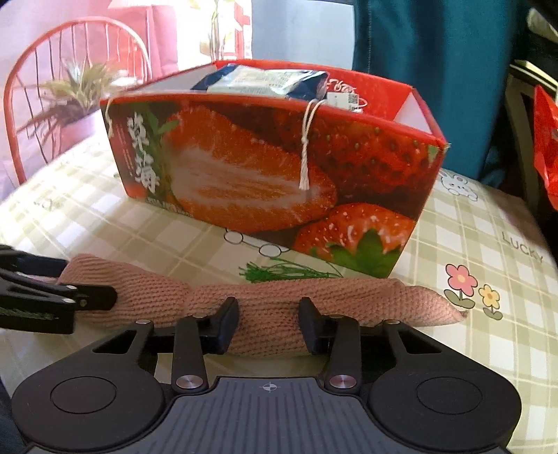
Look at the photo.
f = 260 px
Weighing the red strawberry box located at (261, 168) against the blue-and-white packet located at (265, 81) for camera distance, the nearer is the red strawberry box.
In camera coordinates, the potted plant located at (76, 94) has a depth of 15.3 in.
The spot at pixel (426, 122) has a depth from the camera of 6.1 in.
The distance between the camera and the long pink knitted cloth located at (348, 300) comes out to 5.6 in.
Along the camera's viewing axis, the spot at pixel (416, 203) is 5.7 in out.
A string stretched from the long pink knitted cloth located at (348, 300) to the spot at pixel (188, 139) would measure 6.4 in.
